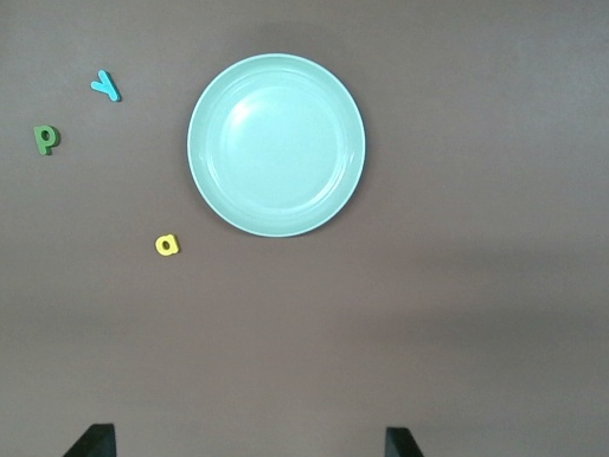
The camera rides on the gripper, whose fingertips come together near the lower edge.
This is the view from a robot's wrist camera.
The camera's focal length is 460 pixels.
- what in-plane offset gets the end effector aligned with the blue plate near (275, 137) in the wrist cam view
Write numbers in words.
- right by three millimetres, up by one hundred sixty-nine millimetres
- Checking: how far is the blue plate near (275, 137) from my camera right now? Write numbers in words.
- five hundred twenty-seven millimetres
